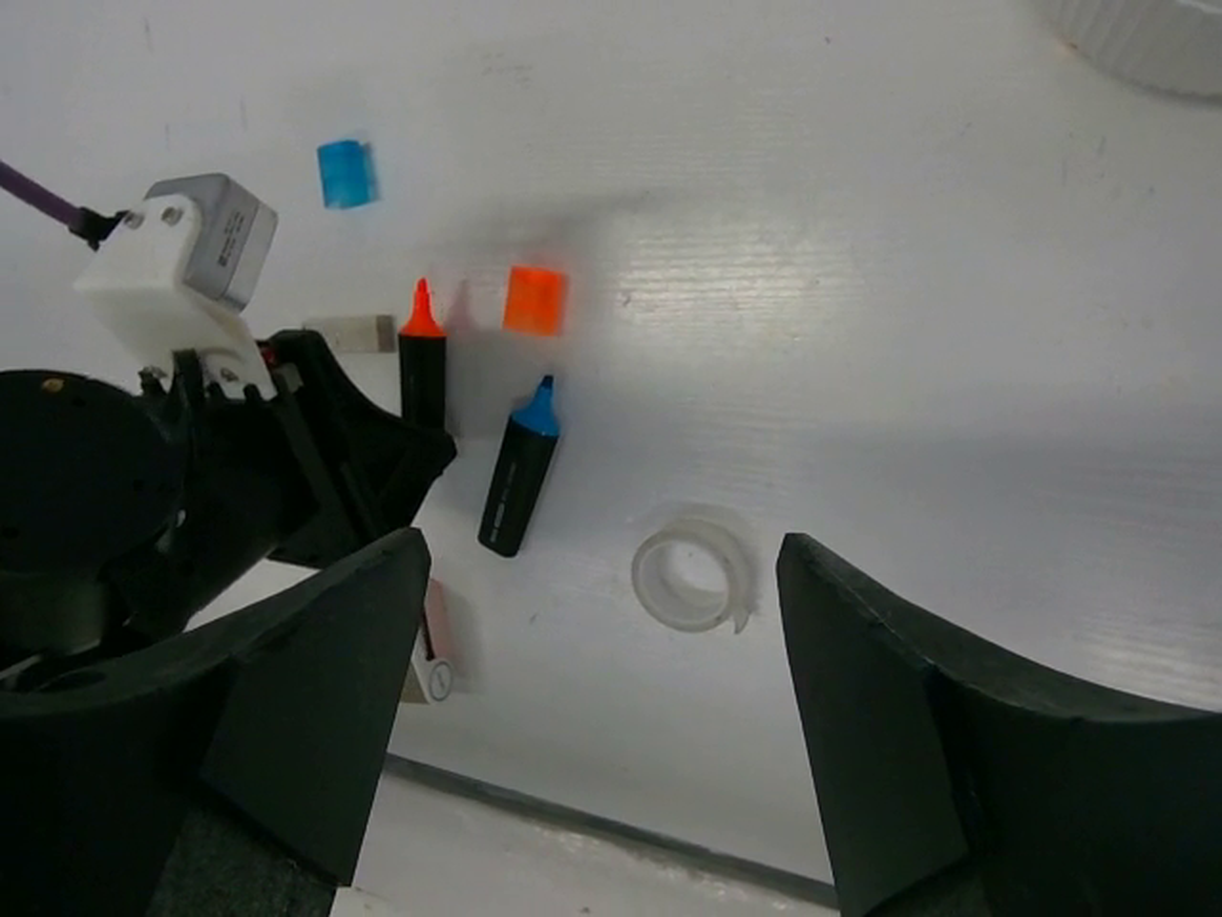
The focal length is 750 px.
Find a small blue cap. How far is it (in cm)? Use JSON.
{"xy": [342, 172], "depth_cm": 38.9}
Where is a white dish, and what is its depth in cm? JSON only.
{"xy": [1146, 41], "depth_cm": 22.3}
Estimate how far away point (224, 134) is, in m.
0.426
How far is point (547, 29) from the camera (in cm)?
33.9
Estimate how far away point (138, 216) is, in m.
0.238
